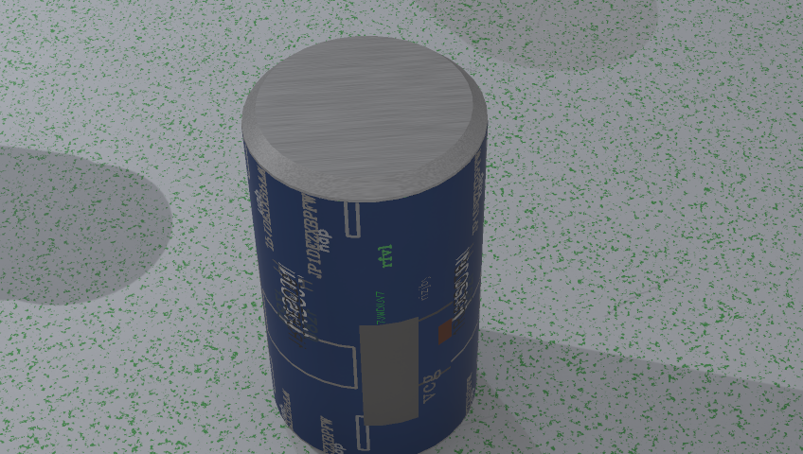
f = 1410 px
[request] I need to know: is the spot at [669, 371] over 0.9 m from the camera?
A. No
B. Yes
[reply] A
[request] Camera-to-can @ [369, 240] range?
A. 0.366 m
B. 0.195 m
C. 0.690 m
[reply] A
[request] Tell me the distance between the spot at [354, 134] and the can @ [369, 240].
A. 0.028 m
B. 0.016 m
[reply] A
